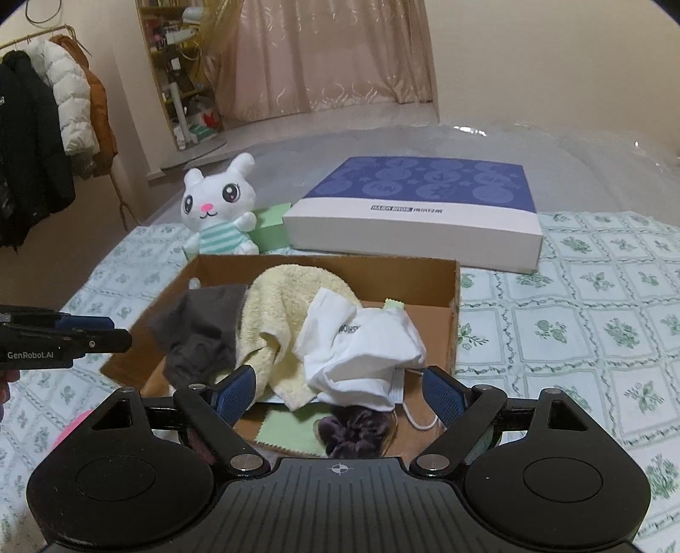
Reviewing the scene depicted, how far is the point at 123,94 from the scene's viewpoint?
1.102 metres

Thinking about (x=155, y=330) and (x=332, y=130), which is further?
(x=332, y=130)

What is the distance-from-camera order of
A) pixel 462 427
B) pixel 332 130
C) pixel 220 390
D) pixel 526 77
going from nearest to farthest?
pixel 462 427
pixel 220 390
pixel 526 77
pixel 332 130

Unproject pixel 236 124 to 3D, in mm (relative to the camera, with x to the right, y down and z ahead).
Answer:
(-711, -1162, 1891)

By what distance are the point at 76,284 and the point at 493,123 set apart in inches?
73.66

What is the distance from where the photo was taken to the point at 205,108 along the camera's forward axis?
1716 mm

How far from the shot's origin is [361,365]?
0.751 ft

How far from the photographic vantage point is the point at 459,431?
74 millimetres

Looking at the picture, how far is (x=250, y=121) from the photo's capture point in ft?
6.142

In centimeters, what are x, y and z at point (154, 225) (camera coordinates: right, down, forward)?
(-47.4, -17.3, 69.8)

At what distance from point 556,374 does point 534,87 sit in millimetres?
1120

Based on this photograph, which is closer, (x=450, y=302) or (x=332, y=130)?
(x=450, y=302)

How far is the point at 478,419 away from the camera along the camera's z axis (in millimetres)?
79

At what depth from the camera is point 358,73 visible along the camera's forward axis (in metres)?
1.557

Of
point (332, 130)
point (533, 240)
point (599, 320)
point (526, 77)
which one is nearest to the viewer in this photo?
point (599, 320)

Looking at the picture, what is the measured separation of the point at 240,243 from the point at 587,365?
1.516 feet

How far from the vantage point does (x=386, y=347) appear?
0.789 feet

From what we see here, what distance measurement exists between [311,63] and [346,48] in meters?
0.230

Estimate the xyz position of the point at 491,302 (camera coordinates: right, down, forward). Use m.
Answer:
(0.170, 0.010, 0.330)

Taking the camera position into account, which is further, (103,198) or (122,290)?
(103,198)

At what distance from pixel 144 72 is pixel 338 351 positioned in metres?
1.899

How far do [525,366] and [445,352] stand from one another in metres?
0.082

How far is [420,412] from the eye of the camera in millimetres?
251
